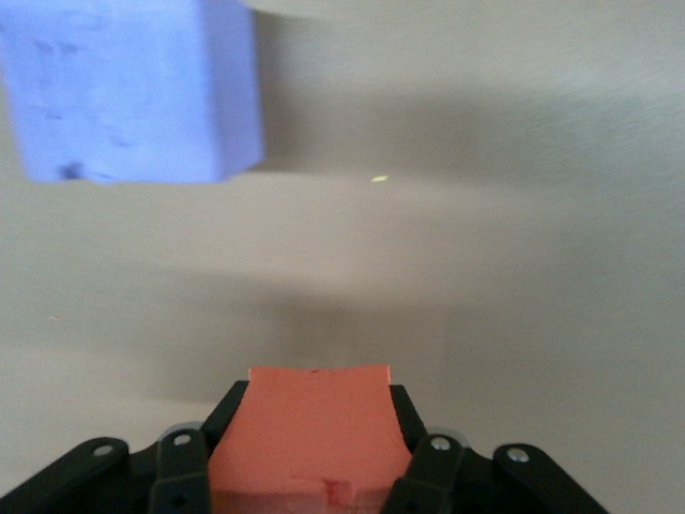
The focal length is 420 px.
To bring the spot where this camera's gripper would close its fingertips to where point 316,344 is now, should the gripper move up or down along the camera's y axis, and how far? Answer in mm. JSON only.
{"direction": "up", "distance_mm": 21}

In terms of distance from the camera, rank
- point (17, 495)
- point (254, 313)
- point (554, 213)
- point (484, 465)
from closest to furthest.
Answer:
point (17, 495) < point (484, 465) < point (554, 213) < point (254, 313)

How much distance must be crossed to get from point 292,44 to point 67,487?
0.515 feet

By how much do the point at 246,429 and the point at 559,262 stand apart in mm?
150

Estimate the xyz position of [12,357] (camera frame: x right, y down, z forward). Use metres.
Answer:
(-0.180, 0.051, 0.221)

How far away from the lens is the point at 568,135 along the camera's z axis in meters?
0.168

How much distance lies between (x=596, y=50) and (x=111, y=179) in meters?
0.177

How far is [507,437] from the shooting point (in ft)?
0.735

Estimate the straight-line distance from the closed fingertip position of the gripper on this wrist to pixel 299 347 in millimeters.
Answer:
51

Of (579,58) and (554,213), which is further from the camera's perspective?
(554,213)

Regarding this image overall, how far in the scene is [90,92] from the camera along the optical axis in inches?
4.42

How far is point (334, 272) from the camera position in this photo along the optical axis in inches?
7.66

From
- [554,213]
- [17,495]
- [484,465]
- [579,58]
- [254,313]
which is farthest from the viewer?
[254,313]

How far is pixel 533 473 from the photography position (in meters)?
0.100

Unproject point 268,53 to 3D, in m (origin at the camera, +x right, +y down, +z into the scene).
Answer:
(-0.030, -0.082, 0.162)

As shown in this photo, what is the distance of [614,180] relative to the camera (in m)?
0.173

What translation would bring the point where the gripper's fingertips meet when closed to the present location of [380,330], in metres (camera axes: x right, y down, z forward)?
(0.027, -0.028, 0.040)

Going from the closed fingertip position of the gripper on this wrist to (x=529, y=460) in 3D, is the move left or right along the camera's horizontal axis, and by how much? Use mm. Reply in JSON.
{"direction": "right", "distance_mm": 57}

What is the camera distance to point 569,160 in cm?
17.1

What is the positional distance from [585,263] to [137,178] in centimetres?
18.4

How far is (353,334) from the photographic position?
8.11 inches

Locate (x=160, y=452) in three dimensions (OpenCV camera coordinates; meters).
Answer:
(-0.049, 0.050, 0.108)

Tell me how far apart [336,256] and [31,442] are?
0.218 meters

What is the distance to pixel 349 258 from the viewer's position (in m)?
0.192

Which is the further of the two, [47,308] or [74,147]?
[47,308]

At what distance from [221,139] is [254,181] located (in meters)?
0.062

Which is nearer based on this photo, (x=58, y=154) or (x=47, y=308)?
(x=58, y=154)
